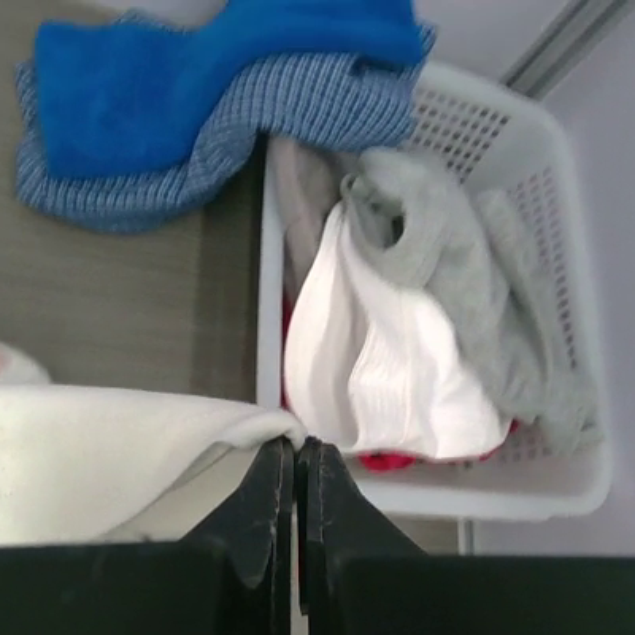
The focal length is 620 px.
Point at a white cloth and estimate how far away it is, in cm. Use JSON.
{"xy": [375, 377], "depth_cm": 36.5}
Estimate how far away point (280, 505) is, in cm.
9.9
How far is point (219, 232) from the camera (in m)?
0.500
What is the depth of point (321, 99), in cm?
39.2
